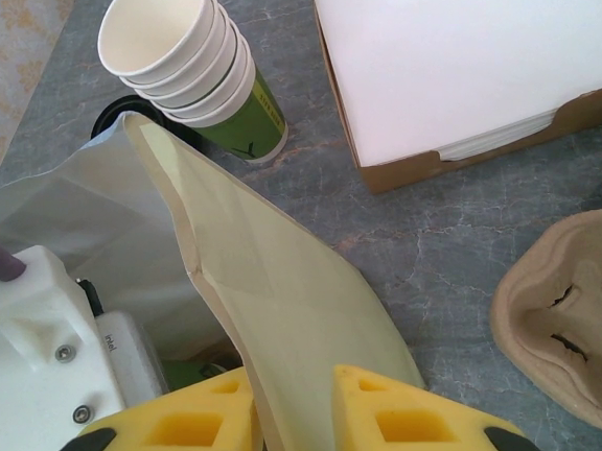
Q: Work out how far the point at [542, 441] is from the point at [112, 65]. Measure in cm. A rough figure will do. Answer in JSON.
A: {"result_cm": 38}
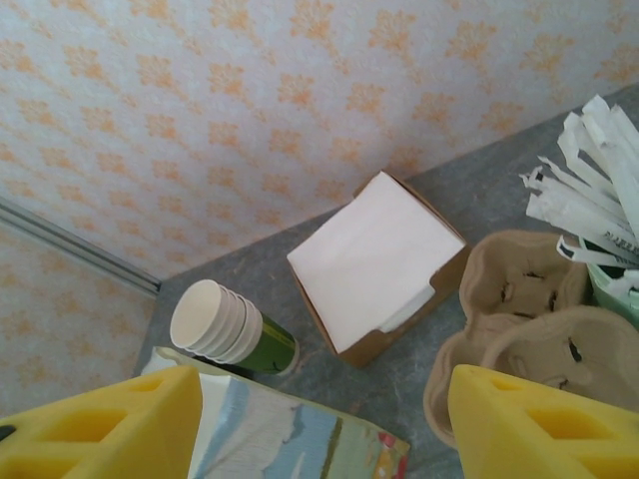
Q: Work out how far the point at [601, 428] is from the point at [82, 133]. Measure in cm. A rough figure will do. Answer in JSON.
A: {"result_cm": 72}
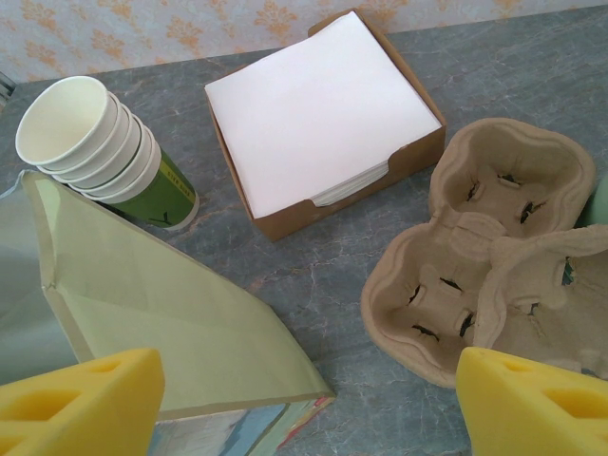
Q: Work out how far the point at [114, 172] is from the point at [282, 418]. Measure in cm. A rough figure will do. Answer in JSON.
A: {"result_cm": 24}
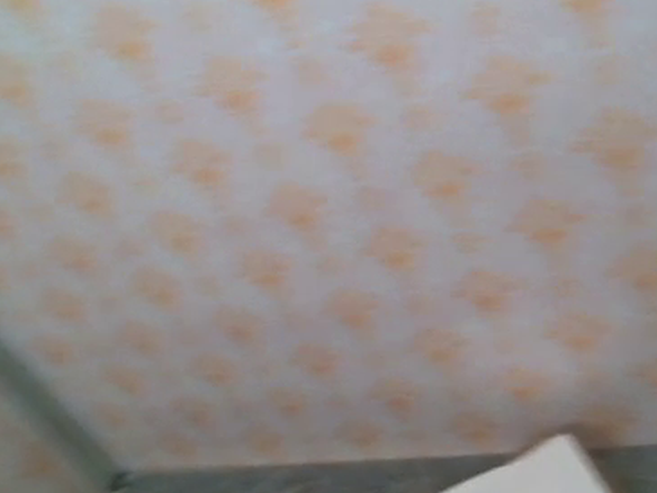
Q: Work out how far the point at [240, 38] is from the point at [303, 243]. Measure in cm. A rough figure will do. Answer in JSON.
A: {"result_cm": 20}
